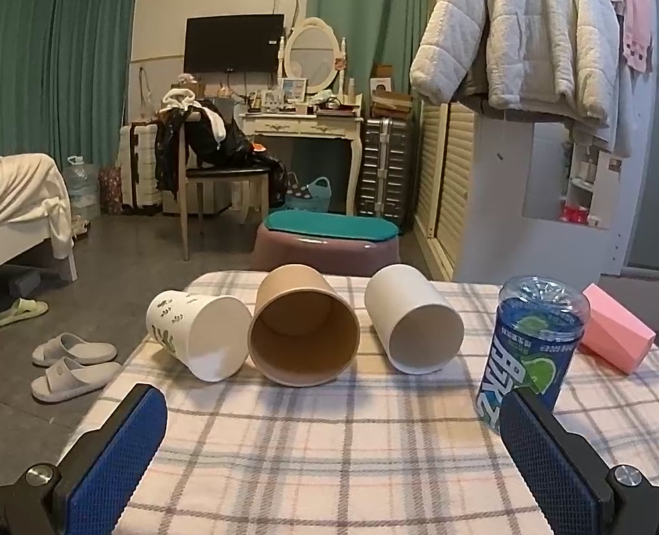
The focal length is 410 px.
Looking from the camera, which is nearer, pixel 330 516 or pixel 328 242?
pixel 330 516

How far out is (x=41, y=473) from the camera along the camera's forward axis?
6.1 cm

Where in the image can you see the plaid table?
[334,469]

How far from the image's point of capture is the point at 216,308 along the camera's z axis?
0.312m

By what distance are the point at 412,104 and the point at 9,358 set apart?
99.26 inches

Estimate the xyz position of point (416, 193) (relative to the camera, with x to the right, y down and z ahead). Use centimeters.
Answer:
(56.7, -48.4, 258.2)

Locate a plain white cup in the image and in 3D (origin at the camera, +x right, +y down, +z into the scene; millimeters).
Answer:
[414, 327], at (72, 51, 340)

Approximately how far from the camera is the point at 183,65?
2.640 meters

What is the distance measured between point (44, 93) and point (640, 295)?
4.506 m

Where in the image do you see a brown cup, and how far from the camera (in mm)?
(303,327), 389 mm

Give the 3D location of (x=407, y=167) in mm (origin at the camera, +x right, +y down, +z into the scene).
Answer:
(475, -608, 2408)

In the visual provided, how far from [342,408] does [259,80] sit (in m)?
2.797

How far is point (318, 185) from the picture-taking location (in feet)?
7.563

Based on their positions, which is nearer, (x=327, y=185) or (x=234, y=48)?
(x=327, y=185)

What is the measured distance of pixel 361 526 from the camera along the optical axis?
0.202 metres

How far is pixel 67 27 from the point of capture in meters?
2.615

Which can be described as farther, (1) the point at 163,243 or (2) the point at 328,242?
(1) the point at 163,243

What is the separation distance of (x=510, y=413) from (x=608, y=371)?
0.352m

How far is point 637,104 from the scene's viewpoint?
1121mm

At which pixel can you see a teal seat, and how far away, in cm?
[332,226], 93.5 cm

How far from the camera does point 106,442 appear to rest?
76mm
